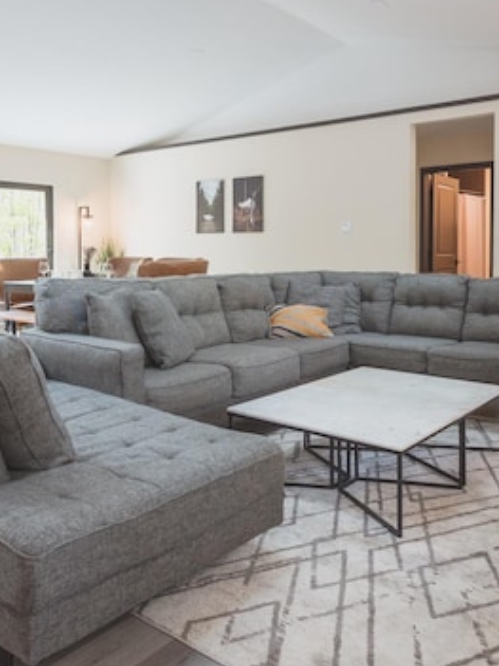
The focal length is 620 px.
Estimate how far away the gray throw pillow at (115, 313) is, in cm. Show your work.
Edges: (88, 294), (139, 343)
True size ≈ 37.2 cm
Size in pixels = sqrt((139 - 88)^2 + (343 - 294)^2) = 71 px
Distance from the camera = focal length * true size / size in pixels = 620 * 37.2 / 71 = 324.8 cm
